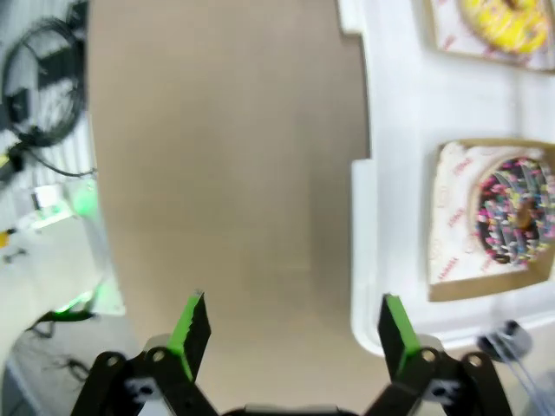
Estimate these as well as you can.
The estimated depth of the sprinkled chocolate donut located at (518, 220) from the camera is 20.7 centimeters.
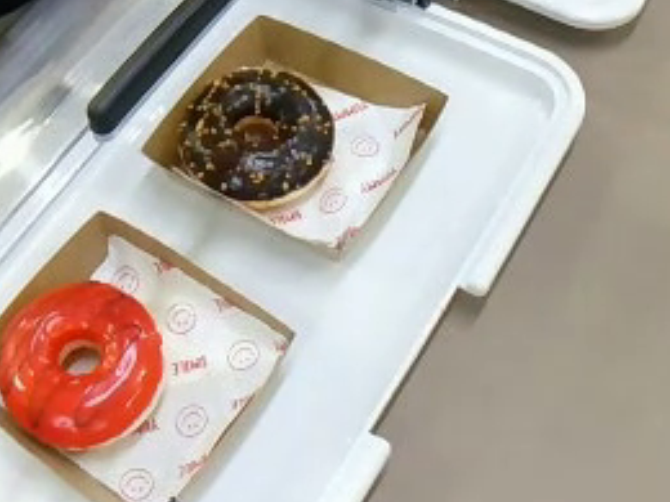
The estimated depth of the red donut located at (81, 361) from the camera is 48.6 centimeters.
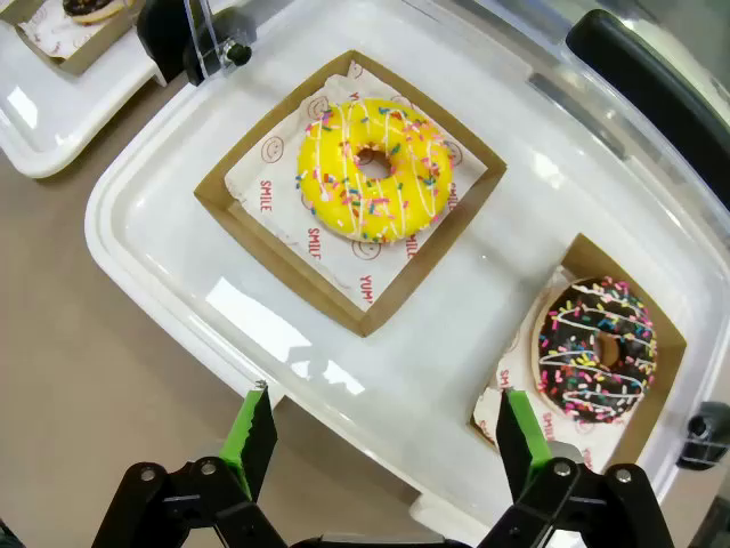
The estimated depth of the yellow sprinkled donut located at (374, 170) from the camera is 25.3 centimeters.
